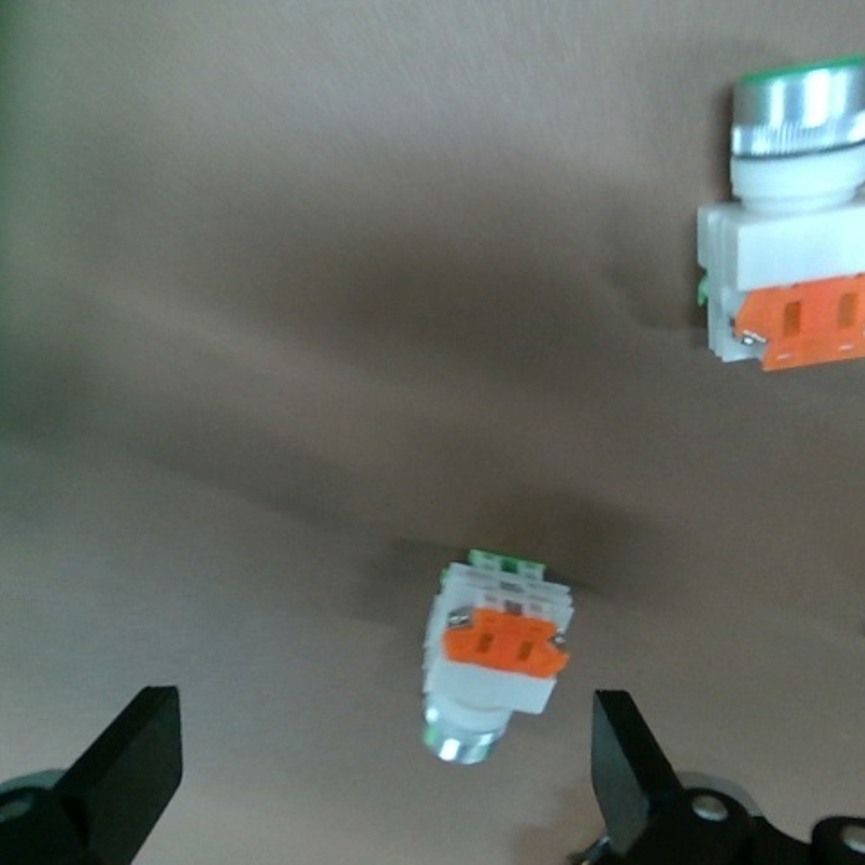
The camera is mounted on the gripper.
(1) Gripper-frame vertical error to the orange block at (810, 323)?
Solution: 0.089 m up.
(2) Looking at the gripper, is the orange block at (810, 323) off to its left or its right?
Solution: Right.
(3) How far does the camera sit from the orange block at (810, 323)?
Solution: 0.155 m.
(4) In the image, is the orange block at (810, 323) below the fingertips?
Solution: No.
